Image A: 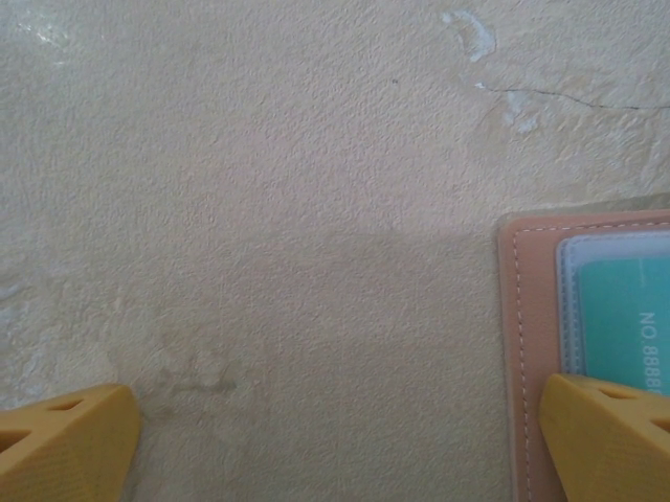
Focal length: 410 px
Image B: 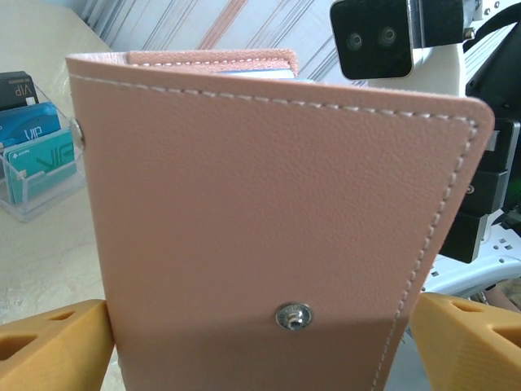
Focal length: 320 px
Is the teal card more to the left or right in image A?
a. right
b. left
a.
